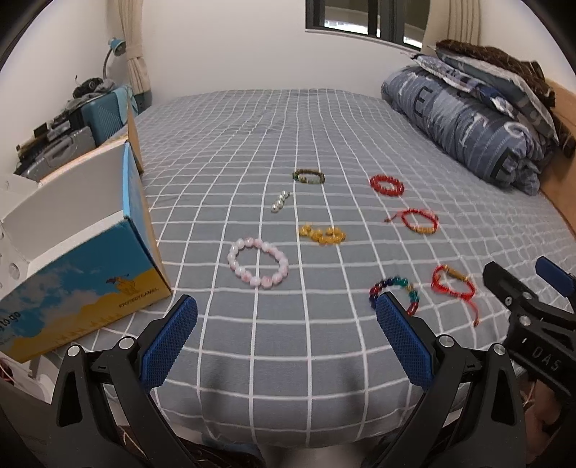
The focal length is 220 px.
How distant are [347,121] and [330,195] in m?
0.613

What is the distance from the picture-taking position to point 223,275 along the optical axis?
244mm

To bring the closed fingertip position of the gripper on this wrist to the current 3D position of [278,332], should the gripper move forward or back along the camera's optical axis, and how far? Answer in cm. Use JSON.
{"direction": "forward", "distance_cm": 6.0}

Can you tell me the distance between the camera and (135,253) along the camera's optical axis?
16.4cm

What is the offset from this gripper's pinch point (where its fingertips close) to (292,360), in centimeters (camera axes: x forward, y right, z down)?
(4.1, 0.5, 7.2)

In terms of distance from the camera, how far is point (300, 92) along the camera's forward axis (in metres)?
1.001

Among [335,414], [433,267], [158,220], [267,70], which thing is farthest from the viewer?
[267,70]

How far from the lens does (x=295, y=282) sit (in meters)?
0.238

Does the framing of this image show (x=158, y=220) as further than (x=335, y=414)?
Yes

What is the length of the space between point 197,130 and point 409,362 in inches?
33.35

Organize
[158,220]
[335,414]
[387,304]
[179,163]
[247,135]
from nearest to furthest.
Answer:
[387,304]
[335,414]
[158,220]
[179,163]
[247,135]

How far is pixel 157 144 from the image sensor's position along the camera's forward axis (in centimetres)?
61.7

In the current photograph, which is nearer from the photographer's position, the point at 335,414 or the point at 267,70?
the point at 335,414

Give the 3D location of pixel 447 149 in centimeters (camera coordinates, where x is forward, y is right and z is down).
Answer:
(62.9, 60.9, -33.0)

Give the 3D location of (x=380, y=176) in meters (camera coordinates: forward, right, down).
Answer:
(0.415, 0.192, -0.124)

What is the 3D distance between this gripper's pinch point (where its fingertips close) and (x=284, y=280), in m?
0.110

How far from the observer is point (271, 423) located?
0.134m

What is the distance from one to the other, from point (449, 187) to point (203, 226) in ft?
1.725

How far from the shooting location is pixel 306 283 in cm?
23.6

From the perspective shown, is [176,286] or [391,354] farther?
[176,286]

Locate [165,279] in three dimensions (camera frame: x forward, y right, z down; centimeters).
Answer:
(20.9, -13.0, 4.6)

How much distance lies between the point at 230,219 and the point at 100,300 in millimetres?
207

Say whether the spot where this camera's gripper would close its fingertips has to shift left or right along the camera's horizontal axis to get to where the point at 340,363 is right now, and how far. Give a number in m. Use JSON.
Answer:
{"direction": "right", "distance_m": 0.047}

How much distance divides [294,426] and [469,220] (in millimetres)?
445

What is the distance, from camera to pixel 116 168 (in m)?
0.277

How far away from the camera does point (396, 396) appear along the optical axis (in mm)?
141

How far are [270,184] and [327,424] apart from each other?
0.360m
